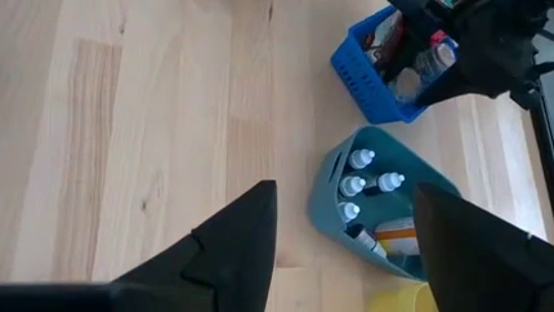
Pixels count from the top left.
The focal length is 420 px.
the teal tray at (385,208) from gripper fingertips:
13.7 in.
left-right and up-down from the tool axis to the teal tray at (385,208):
Right by 2.7 in / down by 7.0 in.
